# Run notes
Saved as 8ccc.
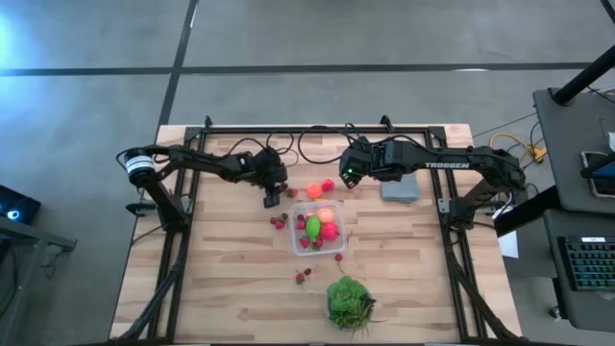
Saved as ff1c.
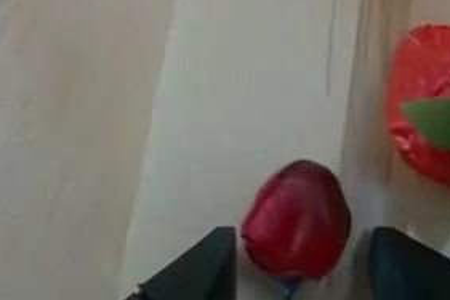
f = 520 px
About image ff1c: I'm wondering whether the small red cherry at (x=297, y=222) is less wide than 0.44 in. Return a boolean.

false

